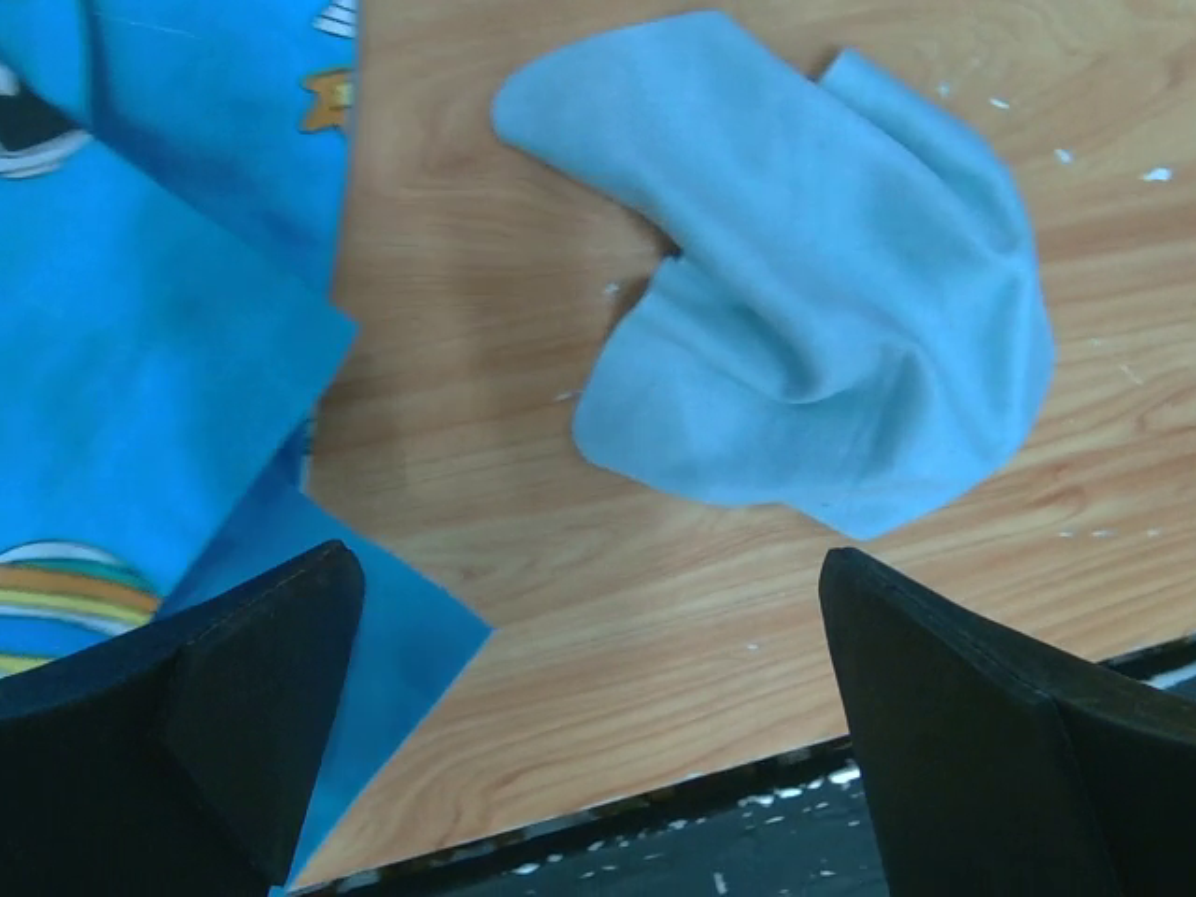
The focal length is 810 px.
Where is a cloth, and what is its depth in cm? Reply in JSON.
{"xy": [825, 369], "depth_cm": 17.3}
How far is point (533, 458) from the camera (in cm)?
18.7
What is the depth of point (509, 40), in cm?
15.7
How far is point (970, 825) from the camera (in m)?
0.09
